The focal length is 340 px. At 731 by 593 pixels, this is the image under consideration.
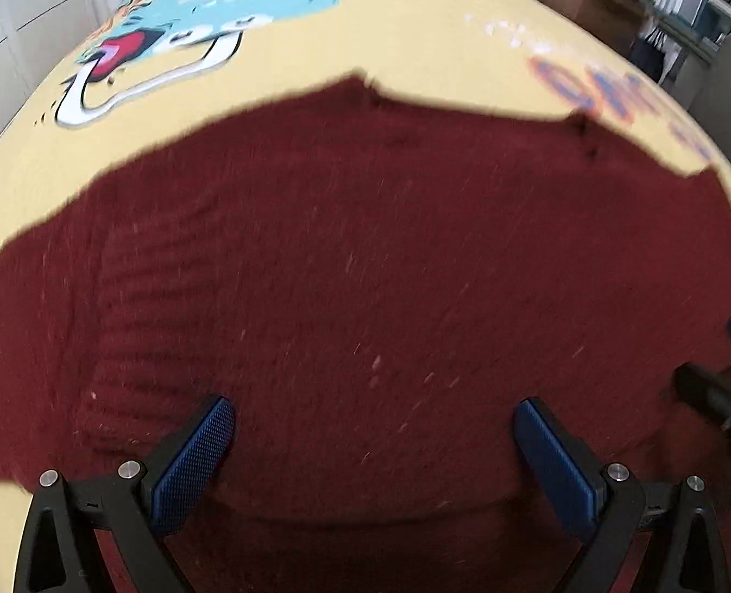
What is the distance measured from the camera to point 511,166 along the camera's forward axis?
17.5cm

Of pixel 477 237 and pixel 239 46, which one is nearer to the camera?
pixel 477 237

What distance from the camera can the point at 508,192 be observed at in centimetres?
16.7

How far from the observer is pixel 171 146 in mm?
181

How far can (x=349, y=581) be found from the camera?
0.090 metres

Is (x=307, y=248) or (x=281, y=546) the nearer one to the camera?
(x=281, y=546)

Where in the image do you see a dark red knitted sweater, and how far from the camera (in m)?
[369, 272], 0.143 m

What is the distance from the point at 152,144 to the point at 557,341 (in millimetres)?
284

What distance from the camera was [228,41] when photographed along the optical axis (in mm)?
279

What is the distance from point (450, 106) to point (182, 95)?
0.740 ft

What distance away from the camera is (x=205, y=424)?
0.306 feet

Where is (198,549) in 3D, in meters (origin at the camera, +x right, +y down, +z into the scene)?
(-0.067, 0.099, 0.092)

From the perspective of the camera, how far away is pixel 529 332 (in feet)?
0.440

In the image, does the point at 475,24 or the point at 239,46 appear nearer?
the point at 239,46

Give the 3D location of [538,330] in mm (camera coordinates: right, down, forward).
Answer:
(76, 15, 135)

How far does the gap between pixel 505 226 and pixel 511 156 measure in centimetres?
5.8

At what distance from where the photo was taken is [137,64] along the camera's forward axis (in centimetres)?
27.4
